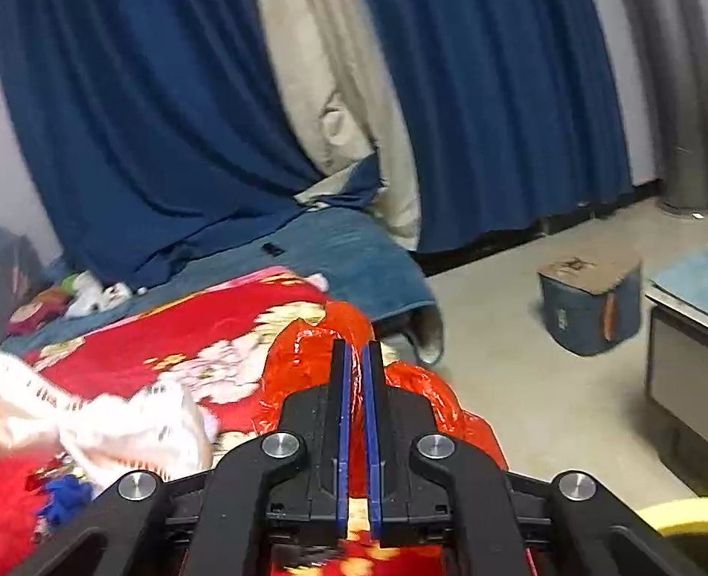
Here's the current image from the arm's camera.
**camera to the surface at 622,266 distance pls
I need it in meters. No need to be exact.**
Somewhere near 1.15 m.

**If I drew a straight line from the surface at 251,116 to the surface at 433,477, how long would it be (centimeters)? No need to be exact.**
About 175 cm.

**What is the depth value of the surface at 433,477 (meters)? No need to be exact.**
About 0.08 m from the camera.

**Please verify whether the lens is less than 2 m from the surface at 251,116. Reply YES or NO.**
YES

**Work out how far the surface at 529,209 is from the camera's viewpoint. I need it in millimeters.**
It's about 1964 mm away.

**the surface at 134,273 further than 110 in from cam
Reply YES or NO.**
NO

